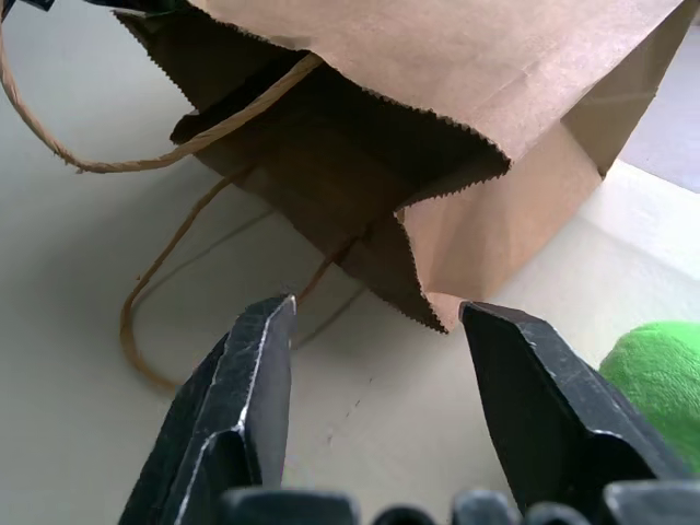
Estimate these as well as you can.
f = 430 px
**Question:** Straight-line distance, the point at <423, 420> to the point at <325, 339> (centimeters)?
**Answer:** 5.3 cm.

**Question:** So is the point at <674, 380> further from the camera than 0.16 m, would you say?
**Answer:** Nope.

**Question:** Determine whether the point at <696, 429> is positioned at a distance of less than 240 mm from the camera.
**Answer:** Yep.

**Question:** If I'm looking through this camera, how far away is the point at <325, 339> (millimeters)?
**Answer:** 188 mm.

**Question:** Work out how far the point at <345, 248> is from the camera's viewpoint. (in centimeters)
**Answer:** 21.0 cm.

